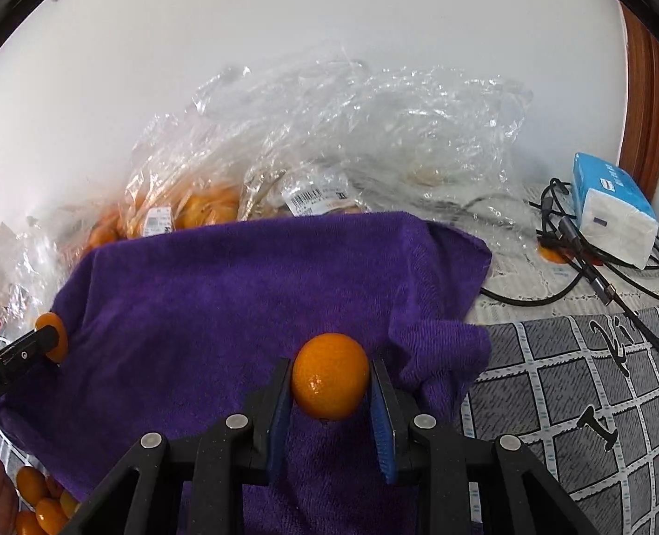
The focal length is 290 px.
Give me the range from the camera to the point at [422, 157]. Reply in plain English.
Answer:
About 242 millimetres from the camera.
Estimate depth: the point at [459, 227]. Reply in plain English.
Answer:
The depth is 215 millimetres.
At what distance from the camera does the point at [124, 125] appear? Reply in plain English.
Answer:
Around 298 millimetres.
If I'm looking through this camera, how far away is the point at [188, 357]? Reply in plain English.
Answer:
Roughly 159 millimetres from the viewpoint.
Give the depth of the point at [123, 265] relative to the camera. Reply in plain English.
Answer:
It's about 227 millimetres away.
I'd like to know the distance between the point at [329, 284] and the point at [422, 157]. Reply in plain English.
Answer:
Straight line: 153 millimetres.
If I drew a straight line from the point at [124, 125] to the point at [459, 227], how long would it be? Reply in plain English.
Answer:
The distance is about 445 millimetres.
